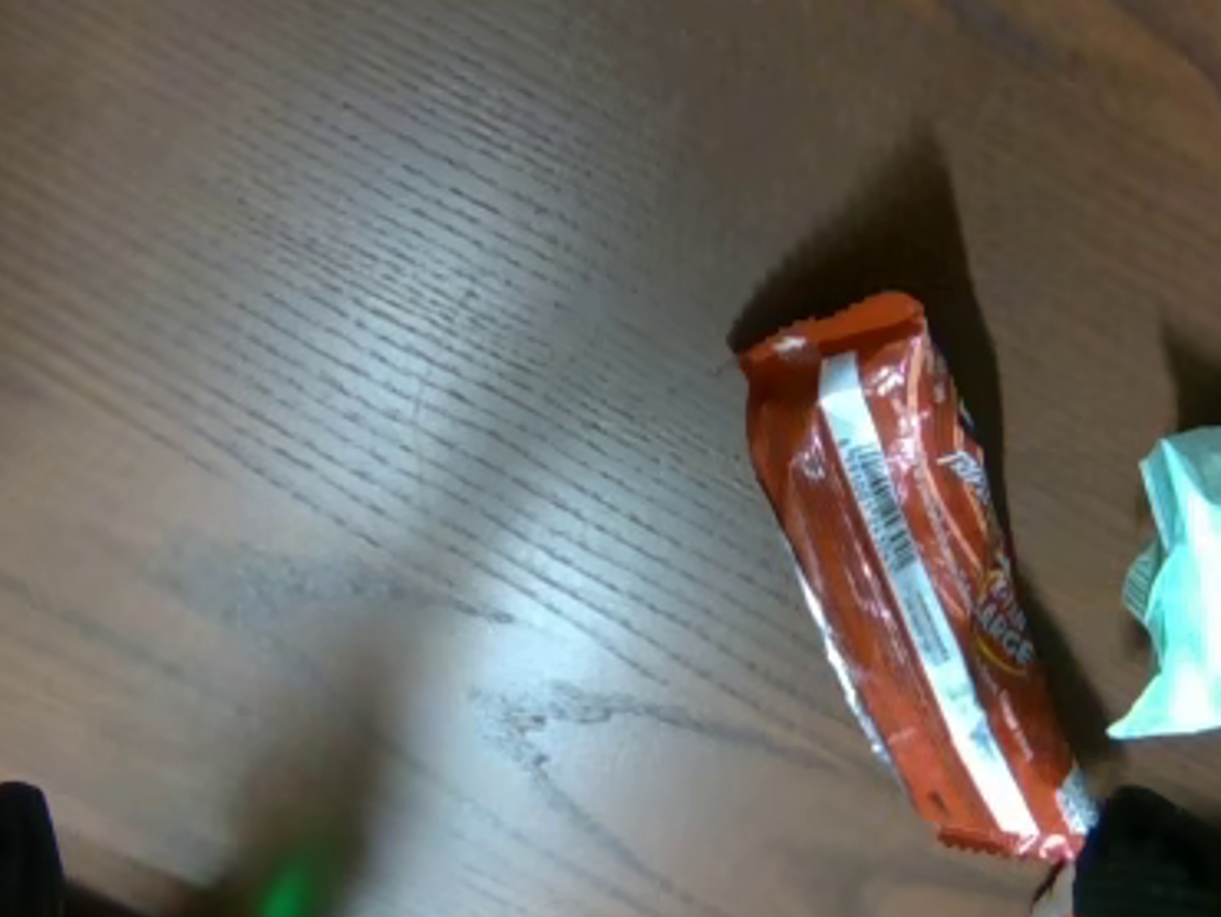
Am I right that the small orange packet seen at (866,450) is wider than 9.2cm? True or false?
False

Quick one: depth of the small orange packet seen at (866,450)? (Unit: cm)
The camera is 23.4cm from the small orange packet seen at (866,450).

